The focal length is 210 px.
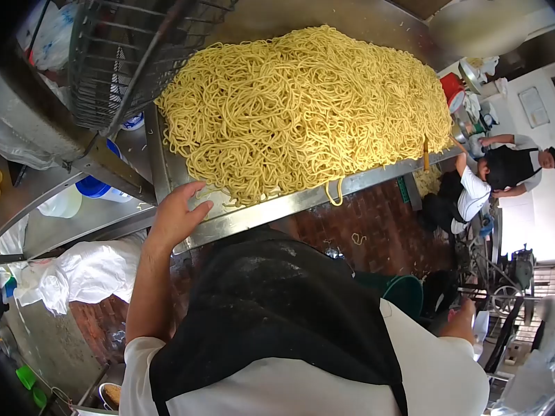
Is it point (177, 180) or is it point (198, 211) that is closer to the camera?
point (198, 211)

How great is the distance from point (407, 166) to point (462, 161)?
0.97 meters

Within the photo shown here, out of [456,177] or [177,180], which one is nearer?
[177,180]

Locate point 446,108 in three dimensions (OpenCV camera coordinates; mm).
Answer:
(972, -593, 851)

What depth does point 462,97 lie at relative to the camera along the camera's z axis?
865 millimetres

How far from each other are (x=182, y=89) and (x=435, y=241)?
2484mm

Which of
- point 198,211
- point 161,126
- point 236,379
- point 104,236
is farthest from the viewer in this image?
point 104,236

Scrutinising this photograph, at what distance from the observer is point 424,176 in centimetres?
164.4

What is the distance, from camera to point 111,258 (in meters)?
0.84

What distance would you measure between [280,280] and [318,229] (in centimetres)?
120.6

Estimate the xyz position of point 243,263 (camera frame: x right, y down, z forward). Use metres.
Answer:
(-0.053, 0.085, 0.323)

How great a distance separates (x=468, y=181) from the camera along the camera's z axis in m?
1.13

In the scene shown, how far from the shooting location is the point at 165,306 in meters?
0.30

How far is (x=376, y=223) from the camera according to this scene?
159.1 cm

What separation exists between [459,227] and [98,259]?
102.09 inches

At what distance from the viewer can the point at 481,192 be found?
107.4 cm

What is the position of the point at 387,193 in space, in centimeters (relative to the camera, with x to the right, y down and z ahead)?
(93.4, -12.5, 164.8)

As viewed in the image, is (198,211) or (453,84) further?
(453,84)

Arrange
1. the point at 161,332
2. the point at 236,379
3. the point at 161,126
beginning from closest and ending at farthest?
the point at 236,379 < the point at 161,332 < the point at 161,126

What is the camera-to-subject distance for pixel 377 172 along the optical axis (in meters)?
0.66

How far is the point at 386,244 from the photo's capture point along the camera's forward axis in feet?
5.26

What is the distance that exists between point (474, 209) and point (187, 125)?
6.441ft

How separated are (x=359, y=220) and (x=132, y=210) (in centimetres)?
147.3
